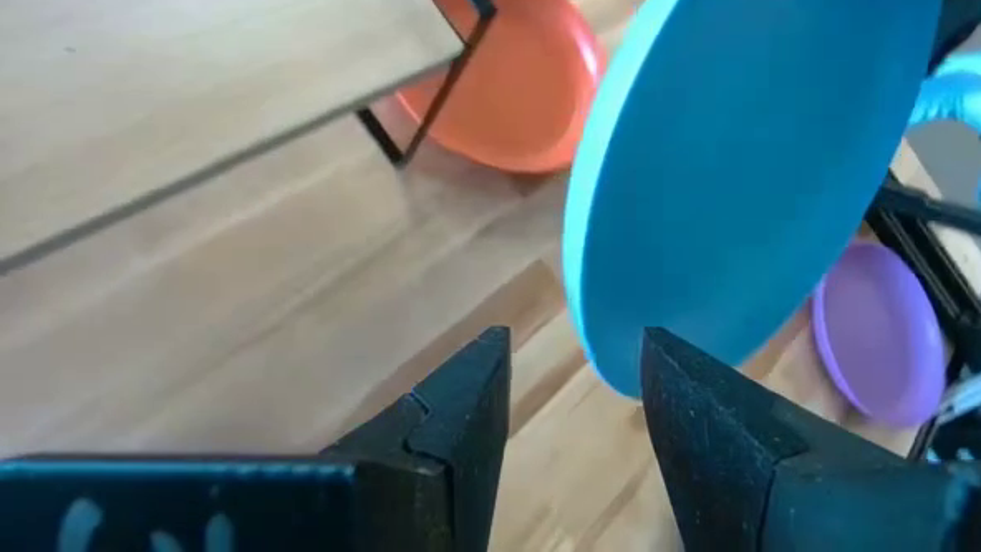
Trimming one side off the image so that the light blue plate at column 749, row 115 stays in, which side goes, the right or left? Left
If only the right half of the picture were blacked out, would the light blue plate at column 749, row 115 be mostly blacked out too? Yes
